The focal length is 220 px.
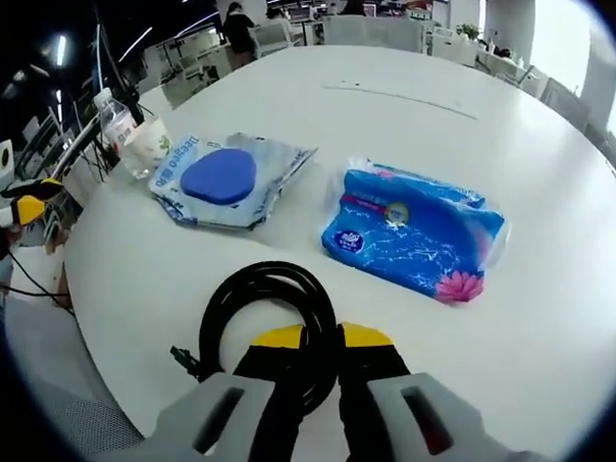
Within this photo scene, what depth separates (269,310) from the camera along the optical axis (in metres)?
0.15

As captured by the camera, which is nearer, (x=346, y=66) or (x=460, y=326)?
(x=460, y=326)

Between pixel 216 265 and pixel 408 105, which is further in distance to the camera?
pixel 408 105

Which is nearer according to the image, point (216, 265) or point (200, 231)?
point (216, 265)

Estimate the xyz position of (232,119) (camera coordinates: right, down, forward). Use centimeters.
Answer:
(-13.6, -19.6, 33.0)

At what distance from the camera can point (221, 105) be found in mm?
394

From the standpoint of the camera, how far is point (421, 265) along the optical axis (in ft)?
0.46

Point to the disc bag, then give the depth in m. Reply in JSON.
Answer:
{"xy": [270, 171], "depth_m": 0.212}

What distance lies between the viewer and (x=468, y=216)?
12.9 centimetres

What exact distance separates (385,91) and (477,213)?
31.5 centimetres

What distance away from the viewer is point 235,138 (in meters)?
0.25

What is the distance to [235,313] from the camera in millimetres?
147

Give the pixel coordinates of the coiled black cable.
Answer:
(247, 301)

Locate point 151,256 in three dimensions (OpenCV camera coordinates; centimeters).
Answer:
(-17.2, 2.8, 19.1)

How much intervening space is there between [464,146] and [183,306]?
367mm

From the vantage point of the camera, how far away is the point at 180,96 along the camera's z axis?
3.30 metres

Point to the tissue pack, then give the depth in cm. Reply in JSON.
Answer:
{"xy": [413, 234], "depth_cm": 15.3}

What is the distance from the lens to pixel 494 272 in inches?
5.04

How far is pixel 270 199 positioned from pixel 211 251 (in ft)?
0.24

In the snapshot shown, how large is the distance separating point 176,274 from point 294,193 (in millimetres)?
138
